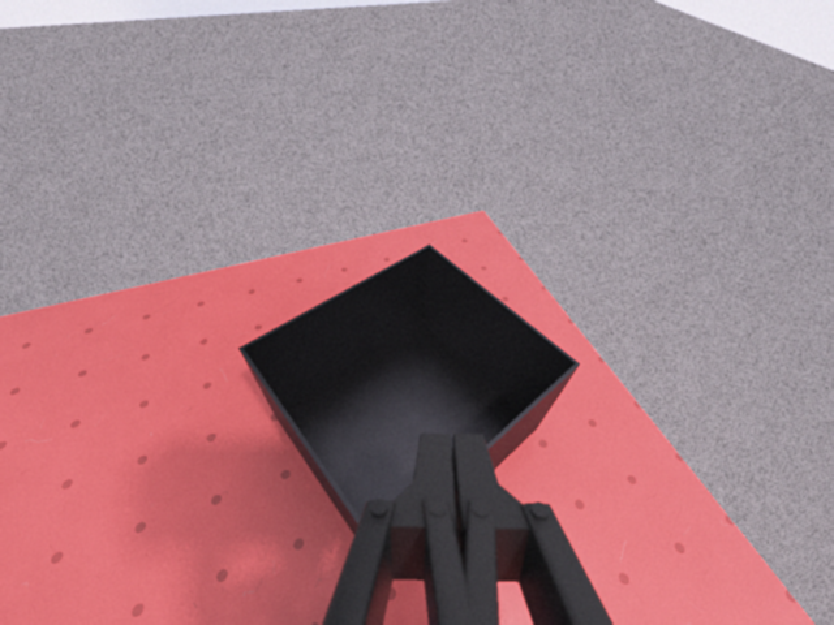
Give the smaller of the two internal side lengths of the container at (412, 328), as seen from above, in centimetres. 11.5 centimeters
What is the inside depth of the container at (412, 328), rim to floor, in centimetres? 8.2 centimeters
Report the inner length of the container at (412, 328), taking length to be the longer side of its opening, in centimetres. 12.8 centimeters
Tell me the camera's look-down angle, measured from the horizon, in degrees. 51°
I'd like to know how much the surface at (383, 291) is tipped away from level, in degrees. 90°
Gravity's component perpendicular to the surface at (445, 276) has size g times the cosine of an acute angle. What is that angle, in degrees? 90°
